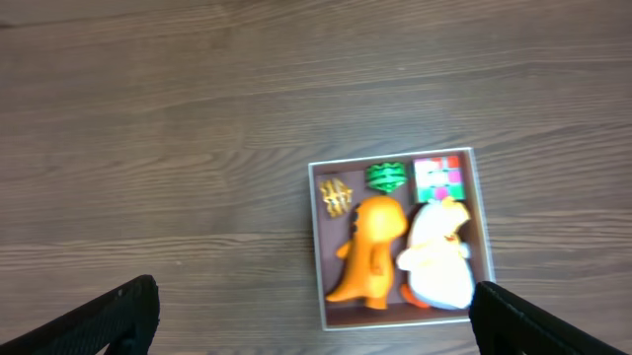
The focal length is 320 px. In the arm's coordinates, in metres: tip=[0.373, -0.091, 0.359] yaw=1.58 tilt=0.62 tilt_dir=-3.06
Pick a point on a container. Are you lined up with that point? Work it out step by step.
Container: pixel (332, 234)
Spot straight below the gripper: (327, 243)
Gap right in the image ≈ 0.006 m
Gap up in the image ≈ 0.014 m
Image right, in the arm's axes = (cos(yaw), sin(yaw)) = (cos(1.58), sin(1.58)) = (-0.009, 1.000)
Image up, in the arm's axes = (-sin(yaw), cos(yaw)) = (-1.000, -0.009)
Move = gap right * image right + gap up * image up = 0.006 * (-0.009, 1.000) + 0.014 * (-1.000, -0.009) = (-0.014, 0.006) m
Target = tip + move = (0.373, -0.091) + (-0.014, 0.006) = (0.359, -0.085) m
Distance to move = sqrt((-0.014)^2 + 0.006^2) = 0.015 m
Lined up (within 0.02 m)? 0.015 < 0.02, so yes
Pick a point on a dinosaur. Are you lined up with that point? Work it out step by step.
Dinosaur: pixel (366, 251)
Spot straight below the gripper: (327, 243)
Gap right in the image ≈ 0.049 m
Gap up in the image ≈ -0.006 m
Image right, in the arm's axes = (cos(yaw), sin(yaw)) = (cos(1.58), sin(1.58)) = (-0.009, 1.000)
Image up, in the arm's axes = (-sin(yaw), cos(yaw)) = (-1.000, -0.009)
Move = gap right * image right + gap up * image up = 0.049 * (-0.009, 1.000) + (-0.006) * (-1.000, -0.009) = (0.006, 0.049) m
Target = tip + move = (0.373, -0.091) + (0.006, 0.049) = (0.379, -0.042) m
Distance to move = sqrt(0.006^2 + 0.049^2) = 0.049 m
Lined up (within 0.02 m)? 0.049 >= 0.02, so no
